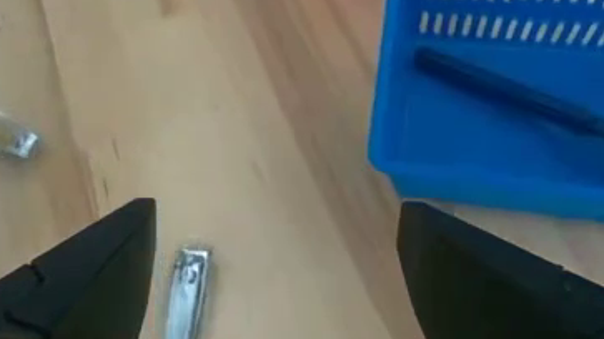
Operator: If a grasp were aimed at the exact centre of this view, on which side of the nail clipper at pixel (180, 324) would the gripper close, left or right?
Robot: Right
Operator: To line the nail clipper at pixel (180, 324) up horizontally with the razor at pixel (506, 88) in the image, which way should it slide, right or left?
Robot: Right
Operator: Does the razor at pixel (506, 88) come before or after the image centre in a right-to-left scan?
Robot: Before
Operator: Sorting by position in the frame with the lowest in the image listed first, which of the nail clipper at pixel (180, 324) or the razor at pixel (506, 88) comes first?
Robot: The nail clipper
